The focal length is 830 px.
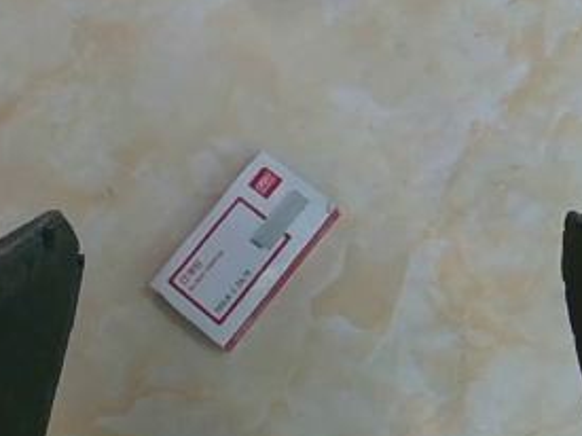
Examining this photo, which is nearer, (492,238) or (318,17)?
(492,238)

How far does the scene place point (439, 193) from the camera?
0.327 meters

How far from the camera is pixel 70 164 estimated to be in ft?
1.127

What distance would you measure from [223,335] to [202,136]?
0.270 feet

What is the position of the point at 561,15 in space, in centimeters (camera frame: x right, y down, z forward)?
(11.4, -8.5, 33.7)

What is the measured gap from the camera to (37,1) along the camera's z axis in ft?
1.182

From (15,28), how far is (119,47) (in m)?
0.048

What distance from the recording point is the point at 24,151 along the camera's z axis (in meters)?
0.346

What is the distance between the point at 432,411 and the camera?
12.26 inches

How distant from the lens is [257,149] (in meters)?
0.337

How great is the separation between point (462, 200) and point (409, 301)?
0.045m

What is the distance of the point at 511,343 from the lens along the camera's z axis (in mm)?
313

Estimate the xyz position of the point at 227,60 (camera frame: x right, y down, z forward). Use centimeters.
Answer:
(-2.7, -6.7, 34.6)

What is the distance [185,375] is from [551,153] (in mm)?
167

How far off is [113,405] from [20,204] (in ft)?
0.295

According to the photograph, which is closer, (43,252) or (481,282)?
(43,252)

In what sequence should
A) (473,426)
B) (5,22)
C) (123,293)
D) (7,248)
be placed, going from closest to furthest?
(7,248) < (473,426) < (123,293) < (5,22)

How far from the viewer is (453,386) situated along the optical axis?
31.2 centimetres

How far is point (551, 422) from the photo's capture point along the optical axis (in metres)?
0.307

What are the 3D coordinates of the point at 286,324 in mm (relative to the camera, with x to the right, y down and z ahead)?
(-1, 40, 322)

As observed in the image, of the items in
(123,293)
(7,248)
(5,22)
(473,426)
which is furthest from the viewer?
(5,22)

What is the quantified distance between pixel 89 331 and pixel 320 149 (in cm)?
11.5
